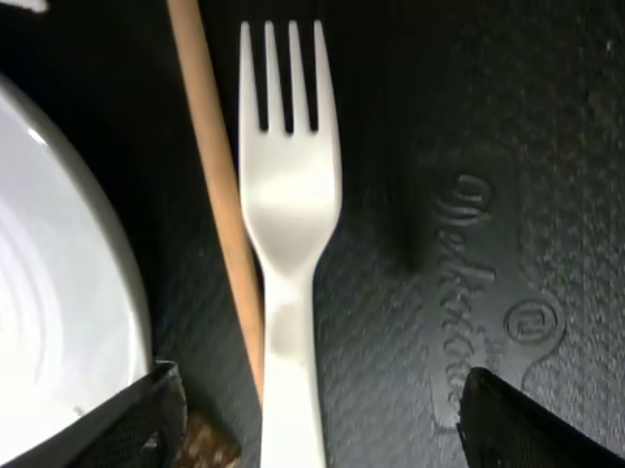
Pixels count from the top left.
Moving straight along its axis, the tool tip reaches the level of the round black tray near (534, 260) after 2.8 centimetres.
Moving straight along its axis, the tool tip reaches the level of the grey plate near (14, 286) after 3.6 centimetres.
Relative to where the gripper currently aims, the grey plate near (14, 286) lies 9.3 centimetres to the left and 0.4 centimetres up.
The move that takes the tool tip to the wooden stick near (215, 195), in its own frame, is 2.7 centimetres to the left, 3.4 centimetres up and 3.1 centimetres forward.
